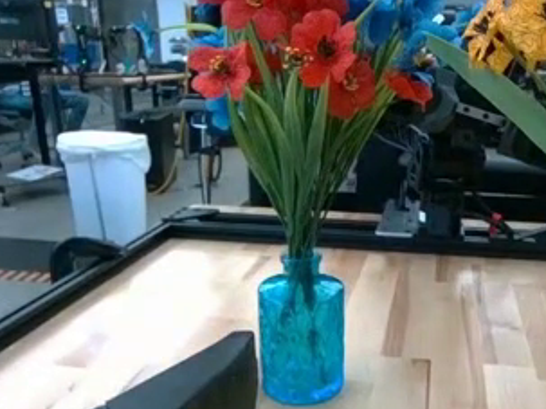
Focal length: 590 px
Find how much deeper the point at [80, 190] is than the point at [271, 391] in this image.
~2.907 m
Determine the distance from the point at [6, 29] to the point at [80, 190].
~1.542 m
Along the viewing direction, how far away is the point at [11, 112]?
~4.987 m
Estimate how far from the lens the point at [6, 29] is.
~4.227 m
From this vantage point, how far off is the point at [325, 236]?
~0.776 m
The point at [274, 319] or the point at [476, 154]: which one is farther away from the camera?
the point at [476, 154]
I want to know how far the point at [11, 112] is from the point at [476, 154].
~4.865 m
